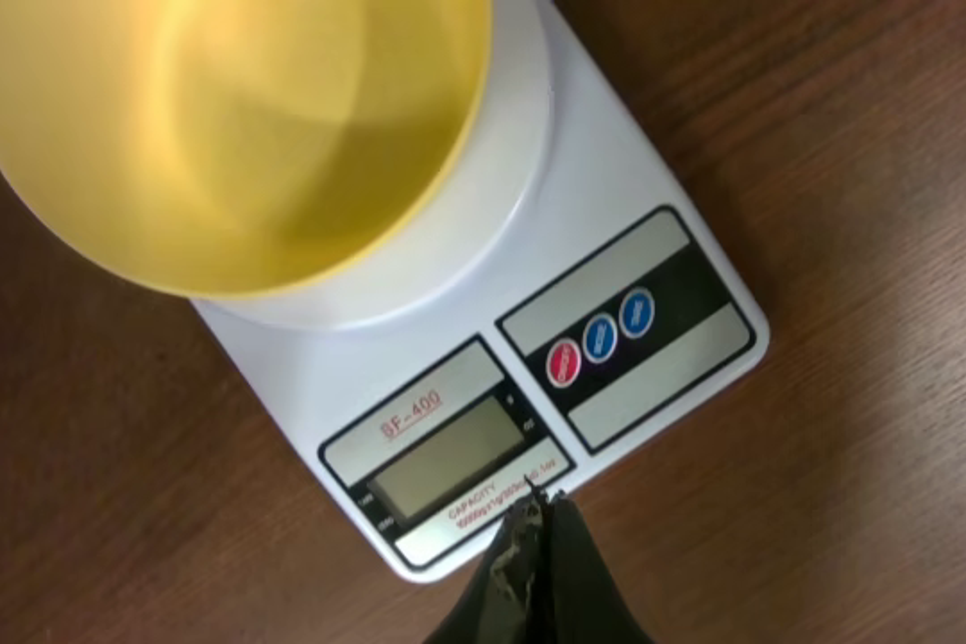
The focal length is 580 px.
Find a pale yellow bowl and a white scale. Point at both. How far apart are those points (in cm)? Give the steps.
Pale yellow bowl: pixel (226, 135), depth ≈ 16.7 cm
White scale: pixel (485, 360), depth ≈ 18.9 cm
Offset in the image plane ≈ 9.9 cm
Depth offset = 18.9 − 16.7 = 2.2 cm
Total distance = √(offset in the image plane² + depth offset²) = √(9.9² + 2.2²) = 10.1 cm
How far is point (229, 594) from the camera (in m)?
0.218
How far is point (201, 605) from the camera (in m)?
0.219
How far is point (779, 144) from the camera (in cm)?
20.3
